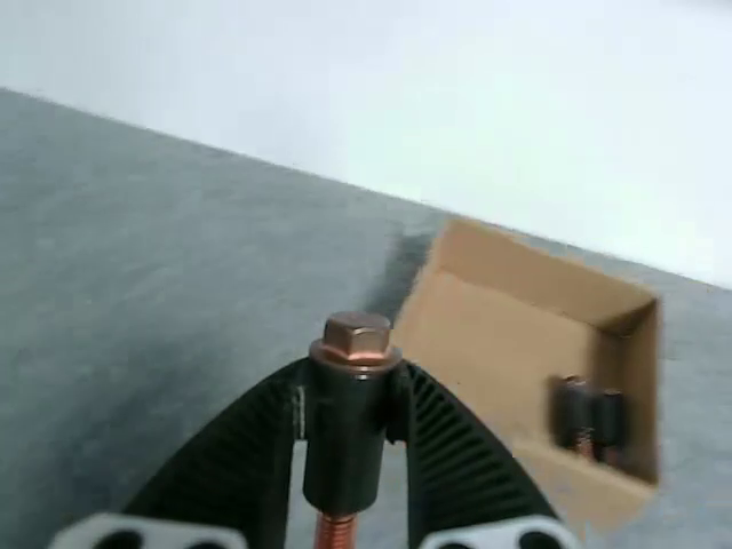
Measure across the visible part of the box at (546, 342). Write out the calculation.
Actual size ≈ 19.6 cm
Endpoints: (441, 234), (658, 459)
Size in pixels = √((658 - 441)² + (459 - 234)²) = 313 px
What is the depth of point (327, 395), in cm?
11.6
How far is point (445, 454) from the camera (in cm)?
9.5
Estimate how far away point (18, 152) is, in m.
0.454
